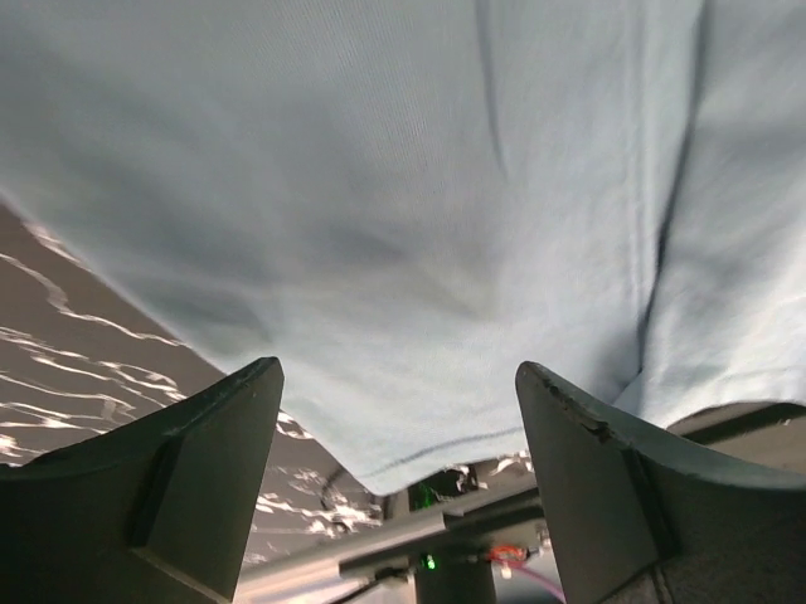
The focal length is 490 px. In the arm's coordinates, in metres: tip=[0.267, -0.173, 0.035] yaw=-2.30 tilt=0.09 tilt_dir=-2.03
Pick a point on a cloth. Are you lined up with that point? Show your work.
Cloth: at (412, 198)
Where the gripper would land: (392, 308)
Offset right in the image ~ 0.005 m
Offset up in the image ~ 0.046 m
Image right, in the arm's axes = (cos(yaw), sin(yaw)) = (cos(-2.30), sin(-2.30)) = (-0.666, -0.746)
Image up, in the arm's axes = (-sin(yaw), cos(yaw)) = (0.746, -0.666)
Move = offset right * image right + offset up * image up = 0.005 * (-0.666, -0.746) + 0.046 * (0.746, -0.666) = (0.031, -0.034) m
Goal = tip + move = (0.267, -0.173) + (0.031, -0.034) = (0.298, -0.207) m
Distance to move = sqrt(0.031**2 + (-0.034)**2) = 0.046 m
Lined up (within 0.02 m)? 0.046 >= 0.02, so no
